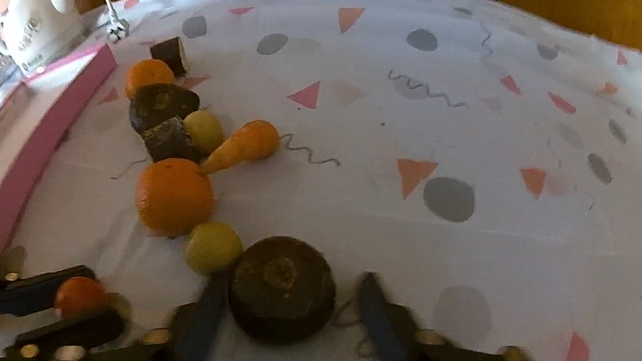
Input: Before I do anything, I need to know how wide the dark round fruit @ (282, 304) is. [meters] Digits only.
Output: 0.040
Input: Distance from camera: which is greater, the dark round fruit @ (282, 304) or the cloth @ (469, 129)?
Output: cloth
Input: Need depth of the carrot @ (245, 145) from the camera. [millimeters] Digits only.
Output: 155
